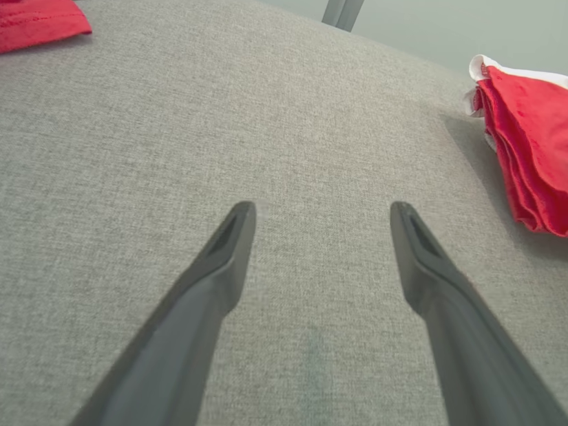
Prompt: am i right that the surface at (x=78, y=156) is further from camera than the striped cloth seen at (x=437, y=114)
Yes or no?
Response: The camera can't see the striped cloth from here.

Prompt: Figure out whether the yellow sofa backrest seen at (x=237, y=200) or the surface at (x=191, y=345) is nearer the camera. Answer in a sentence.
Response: There isn't a yellow sofa backrest in this view.

